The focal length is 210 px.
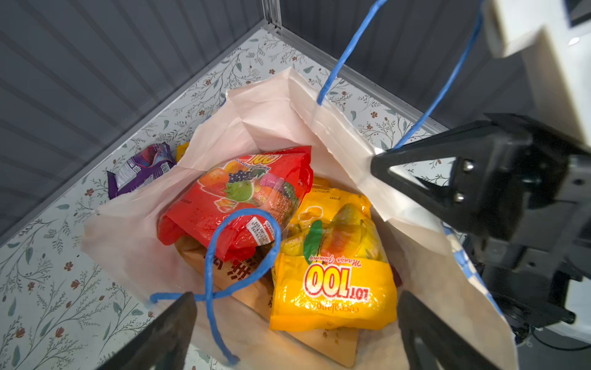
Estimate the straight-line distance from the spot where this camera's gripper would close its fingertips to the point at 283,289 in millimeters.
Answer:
126

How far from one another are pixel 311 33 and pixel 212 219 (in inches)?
25.12

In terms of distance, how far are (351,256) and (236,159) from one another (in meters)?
0.17

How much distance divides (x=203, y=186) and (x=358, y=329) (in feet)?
0.77

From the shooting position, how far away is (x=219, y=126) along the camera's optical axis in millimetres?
218

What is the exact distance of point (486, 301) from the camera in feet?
0.47

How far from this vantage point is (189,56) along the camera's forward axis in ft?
1.82

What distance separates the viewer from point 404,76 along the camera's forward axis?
51.9 centimetres

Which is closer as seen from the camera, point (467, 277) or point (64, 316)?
point (467, 277)

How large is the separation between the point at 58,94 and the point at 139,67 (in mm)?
156

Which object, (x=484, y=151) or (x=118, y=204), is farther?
(x=118, y=204)

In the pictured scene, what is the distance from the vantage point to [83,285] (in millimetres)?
401

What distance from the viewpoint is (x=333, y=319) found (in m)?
0.21

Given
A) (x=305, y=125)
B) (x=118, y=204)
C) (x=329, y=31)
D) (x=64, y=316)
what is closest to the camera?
(x=118, y=204)

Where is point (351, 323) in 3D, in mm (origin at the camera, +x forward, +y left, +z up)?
(213, -57, -133)

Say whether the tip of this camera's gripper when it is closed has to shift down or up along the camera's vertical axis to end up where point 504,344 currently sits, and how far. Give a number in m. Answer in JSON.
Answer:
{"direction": "down", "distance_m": 0.044}

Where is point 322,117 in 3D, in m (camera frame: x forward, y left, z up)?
(0.193, -0.025, 0.059)

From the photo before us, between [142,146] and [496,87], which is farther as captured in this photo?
[142,146]

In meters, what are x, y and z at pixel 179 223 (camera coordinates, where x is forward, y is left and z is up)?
(0.202, 0.114, -0.035)

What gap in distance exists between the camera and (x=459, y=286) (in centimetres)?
17.3

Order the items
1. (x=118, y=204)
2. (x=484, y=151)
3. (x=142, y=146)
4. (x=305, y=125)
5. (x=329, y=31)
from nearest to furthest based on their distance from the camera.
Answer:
(x=484, y=151)
(x=118, y=204)
(x=305, y=125)
(x=142, y=146)
(x=329, y=31)

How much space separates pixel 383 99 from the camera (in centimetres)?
54.2

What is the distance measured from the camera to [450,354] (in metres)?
0.06

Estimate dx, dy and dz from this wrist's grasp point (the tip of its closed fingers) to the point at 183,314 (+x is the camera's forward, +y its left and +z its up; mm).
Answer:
(-10, 45, 2)

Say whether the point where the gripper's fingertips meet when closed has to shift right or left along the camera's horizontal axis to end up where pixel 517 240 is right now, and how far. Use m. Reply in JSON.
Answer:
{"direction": "right", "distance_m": 0.120}

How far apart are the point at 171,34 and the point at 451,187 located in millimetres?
631

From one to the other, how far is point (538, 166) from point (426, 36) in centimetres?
43.9
